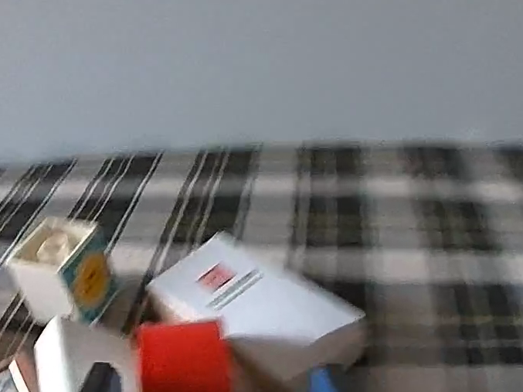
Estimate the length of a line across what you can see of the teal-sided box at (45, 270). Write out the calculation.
Physical size ≈ 4.3 cm
Edges: (9, 272), (110, 268)
Size in pixels = √((110 - 9)² + (272 - 268)²) = 101 px
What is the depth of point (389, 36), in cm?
25.4
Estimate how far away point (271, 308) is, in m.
0.165
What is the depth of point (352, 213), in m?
0.241
